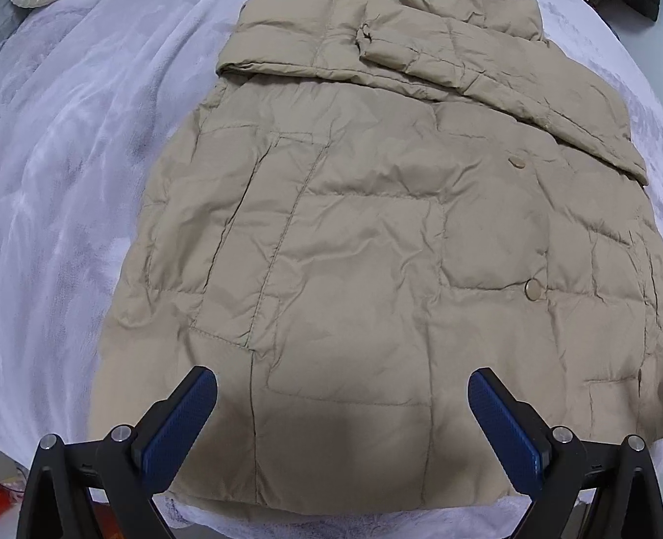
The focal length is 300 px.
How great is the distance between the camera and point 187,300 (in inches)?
6.97

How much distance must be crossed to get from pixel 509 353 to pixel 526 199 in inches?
4.32

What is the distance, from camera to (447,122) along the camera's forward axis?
208 mm

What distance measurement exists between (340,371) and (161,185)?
0.559 feet

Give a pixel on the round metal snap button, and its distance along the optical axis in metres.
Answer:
[532,289], 0.175 metres

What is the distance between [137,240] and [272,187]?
0.100m

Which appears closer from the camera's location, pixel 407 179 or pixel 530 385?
pixel 530 385

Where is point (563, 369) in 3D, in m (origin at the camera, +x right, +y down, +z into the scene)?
(0.155, 0.066, 0.150)

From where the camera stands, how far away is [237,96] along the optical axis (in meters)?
0.213

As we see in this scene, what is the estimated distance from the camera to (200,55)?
0.806 ft

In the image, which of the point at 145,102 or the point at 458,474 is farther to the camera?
the point at 145,102

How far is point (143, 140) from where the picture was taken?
8.47 inches

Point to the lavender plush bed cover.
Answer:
[44, 182]

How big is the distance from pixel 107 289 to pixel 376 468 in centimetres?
22.9

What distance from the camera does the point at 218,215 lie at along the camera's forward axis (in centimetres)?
18.6

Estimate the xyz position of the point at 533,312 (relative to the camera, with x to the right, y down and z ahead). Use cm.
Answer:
(13.4, 2.8, 16.7)

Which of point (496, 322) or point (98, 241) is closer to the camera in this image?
point (496, 322)

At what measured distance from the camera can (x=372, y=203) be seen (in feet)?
0.626

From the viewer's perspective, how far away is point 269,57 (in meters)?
0.208

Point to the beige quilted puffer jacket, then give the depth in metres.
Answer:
[387,251], 0.182 metres
